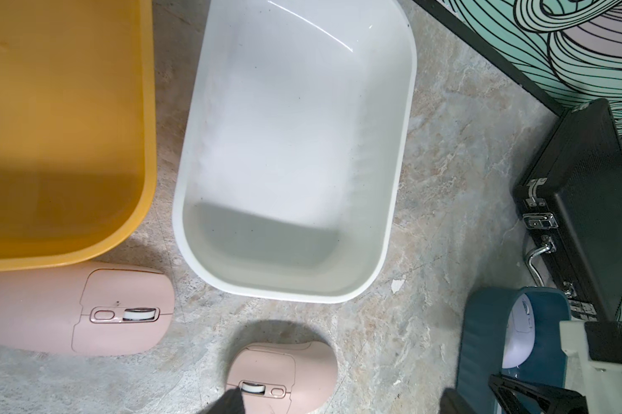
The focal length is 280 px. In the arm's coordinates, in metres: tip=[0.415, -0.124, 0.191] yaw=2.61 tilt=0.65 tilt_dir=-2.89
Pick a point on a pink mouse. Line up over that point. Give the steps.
Pink mouse: pixel (287, 378)
Spot straight below the gripper: (245, 295)
Offset right in the image ≈ 0.027 m
Offset up in the image ≈ -0.063 m
Image right, in the arm's axes = (cos(yaw), sin(yaw)) = (cos(2.61), sin(2.61)) = (-0.862, 0.507)
Image up, in the arm's axes = (-sin(yaw), cos(yaw)) = (-0.507, -0.862)
Move = offset right × image right + offset up × image up = 0.027 × (-0.862, 0.507) + (-0.063) × (-0.507, -0.862) = (0.009, 0.068) m
Goal = tip + move = (0.415, -0.124) + (0.009, 0.068) = (0.424, -0.056) m
Distance to move = √(0.009² + 0.068²) = 0.069 m
Lined up to begin with (within 0.02 m)? 0.069 ≥ 0.02, so no
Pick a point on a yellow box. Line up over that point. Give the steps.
Yellow box: pixel (46, 112)
Spot straight below the gripper: (245, 295)
Offset right in the image ≈ -0.125 m
Offset up in the image ≈ 0.127 m
Image right, in the arm's axes = (cos(yaw), sin(yaw)) = (cos(2.61), sin(2.61)) = (-0.862, 0.507)
Image up, in the arm's axes = (-sin(yaw), cos(yaw)) = (-0.507, -0.862)
Move = offset right × image right + offset up × image up = -0.125 × (-0.862, 0.507) + 0.127 × (-0.507, -0.862) = (0.043, -0.173) m
Goal = tip + move = (0.415, -0.124) + (0.043, -0.173) = (0.458, -0.297) m
Distance to move = √(0.043² + (-0.173)²) = 0.178 m
Lined up to begin with (within 0.02 m)? 0.178 ≥ 0.02, so no
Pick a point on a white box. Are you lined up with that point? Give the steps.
White box: pixel (291, 134)
Spot straight below the gripper: (245, 295)
Offset right in the image ≈ 0.042 m
Offset up in the image ≈ 0.138 m
Image right, in the arm's axes = (cos(yaw), sin(yaw)) = (cos(2.61), sin(2.61)) = (-0.862, 0.507)
Image up, in the arm's axes = (-sin(yaw), cos(yaw)) = (-0.507, -0.862)
Move = offset right × image right + offset up × image up = 0.042 × (-0.862, 0.507) + 0.138 × (-0.507, -0.862) = (-0.106, -0.098) m
Goal = tip + move = (0.415, -0.124) + (-0.106, -0.098) = (0.309, -0.222) m
Distance to move = √((-0.106)² + (-0.098)²) = 0.144 m
Lined up (within 0.02 m)? 0.144 ≥ 0.02, so no
